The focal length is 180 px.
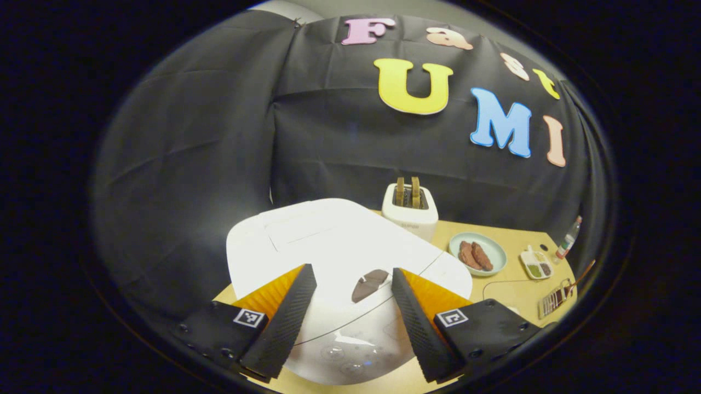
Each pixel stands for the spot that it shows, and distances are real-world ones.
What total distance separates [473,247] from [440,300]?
19.98 inches

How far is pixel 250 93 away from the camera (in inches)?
24.11

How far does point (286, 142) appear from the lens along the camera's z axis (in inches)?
32.44

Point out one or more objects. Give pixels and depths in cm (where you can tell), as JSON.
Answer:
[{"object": "white rice cooker", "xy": [328, 241]}, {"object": "small bottle", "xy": [568, 238]}, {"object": "pale plate", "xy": [496, 253]}, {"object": "white toaster", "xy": [409, 210], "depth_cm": 40.9}, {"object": "holder", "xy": [554, 298]}]

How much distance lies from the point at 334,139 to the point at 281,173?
1.209 ft

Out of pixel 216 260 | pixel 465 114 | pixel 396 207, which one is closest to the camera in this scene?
pixel 396 207

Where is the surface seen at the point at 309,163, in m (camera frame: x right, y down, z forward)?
(-0.203, -0.200, 0.819)

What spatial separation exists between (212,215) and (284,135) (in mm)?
574

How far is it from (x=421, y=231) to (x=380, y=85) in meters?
0.695

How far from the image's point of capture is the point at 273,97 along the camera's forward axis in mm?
756

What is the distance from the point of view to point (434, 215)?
38.2 cm

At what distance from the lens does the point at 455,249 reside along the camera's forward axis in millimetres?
471

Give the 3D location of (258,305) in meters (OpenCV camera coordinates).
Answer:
(-0.056, 0.072, 0.075)

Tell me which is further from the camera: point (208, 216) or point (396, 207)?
point (208, 216)

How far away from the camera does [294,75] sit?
27.43 inches

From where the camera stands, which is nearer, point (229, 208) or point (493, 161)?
point (493, 161)

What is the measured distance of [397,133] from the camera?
0.665 metres

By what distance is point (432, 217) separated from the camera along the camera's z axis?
0.374 meters
